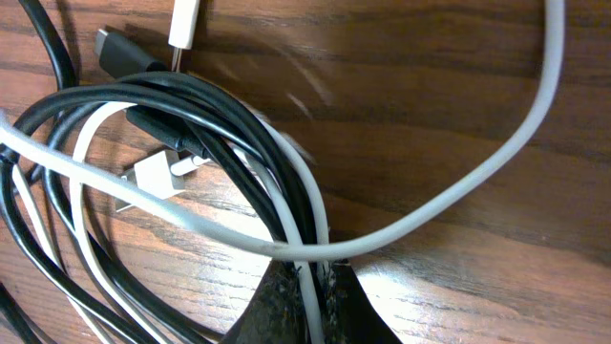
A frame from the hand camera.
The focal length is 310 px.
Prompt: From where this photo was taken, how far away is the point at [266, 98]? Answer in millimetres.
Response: That's 87mm.

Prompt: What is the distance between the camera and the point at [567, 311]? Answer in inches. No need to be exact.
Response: That's 3in.

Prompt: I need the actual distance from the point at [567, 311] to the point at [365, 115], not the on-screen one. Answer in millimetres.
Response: Somewhere around 78mm.

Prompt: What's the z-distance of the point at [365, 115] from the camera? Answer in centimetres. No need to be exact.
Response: It's roughly 8cm from the lens.

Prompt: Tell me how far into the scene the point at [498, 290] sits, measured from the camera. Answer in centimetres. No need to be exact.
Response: That's 9cm.

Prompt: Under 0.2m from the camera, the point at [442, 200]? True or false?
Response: true

